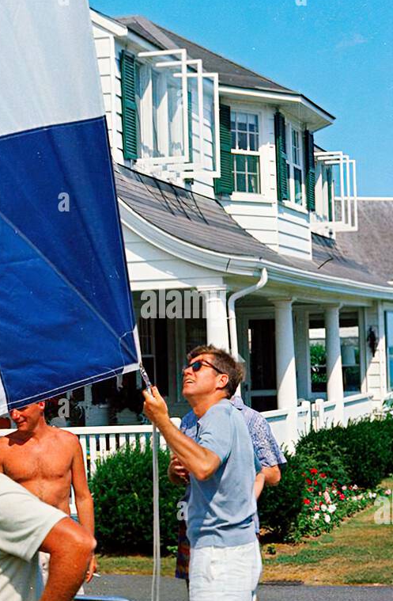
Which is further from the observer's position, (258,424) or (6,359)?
(258,424)

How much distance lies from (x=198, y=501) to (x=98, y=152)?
5.35 ft

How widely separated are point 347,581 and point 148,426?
413cm

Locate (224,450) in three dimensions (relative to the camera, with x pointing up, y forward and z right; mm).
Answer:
(-655, 5142, 121)

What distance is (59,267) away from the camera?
5.00 m

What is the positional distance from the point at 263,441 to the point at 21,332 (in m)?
2.46

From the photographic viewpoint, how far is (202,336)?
2010 centimetres

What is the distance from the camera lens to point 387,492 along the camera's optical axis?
17785 mm

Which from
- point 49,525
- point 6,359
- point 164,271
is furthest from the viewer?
point 164,271

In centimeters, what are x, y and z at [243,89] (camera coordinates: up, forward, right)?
(346, 1954, 78)

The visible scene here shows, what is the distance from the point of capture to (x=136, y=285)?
1446 cm

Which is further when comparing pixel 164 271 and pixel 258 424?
pixel 164 271

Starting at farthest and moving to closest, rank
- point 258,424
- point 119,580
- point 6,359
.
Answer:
point 119,580 > point 258,424 > point 6,359

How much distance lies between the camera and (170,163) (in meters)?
17.2

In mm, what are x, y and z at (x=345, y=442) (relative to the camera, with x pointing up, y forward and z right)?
(-2114, 17633, 2233)

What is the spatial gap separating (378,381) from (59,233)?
21.0m

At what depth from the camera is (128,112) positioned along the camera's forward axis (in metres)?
16.4

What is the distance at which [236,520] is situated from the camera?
525 centimetres

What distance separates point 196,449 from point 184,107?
498 inches

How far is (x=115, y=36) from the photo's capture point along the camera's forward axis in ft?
52.6

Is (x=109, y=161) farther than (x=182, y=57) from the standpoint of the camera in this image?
No

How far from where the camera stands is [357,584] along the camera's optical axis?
10.7 m

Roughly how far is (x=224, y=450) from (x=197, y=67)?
1437 cm
